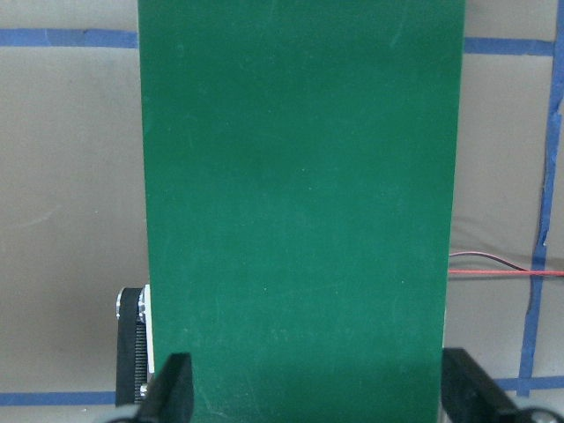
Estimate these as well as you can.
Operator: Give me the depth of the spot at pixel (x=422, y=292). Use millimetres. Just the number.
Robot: 210
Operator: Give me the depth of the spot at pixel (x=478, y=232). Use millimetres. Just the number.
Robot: 282
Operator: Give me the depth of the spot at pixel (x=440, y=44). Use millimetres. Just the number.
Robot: 191
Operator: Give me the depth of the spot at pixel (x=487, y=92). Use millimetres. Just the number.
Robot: 267
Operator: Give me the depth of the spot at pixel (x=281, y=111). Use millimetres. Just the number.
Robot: 193
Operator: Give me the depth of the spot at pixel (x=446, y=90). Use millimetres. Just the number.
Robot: 194
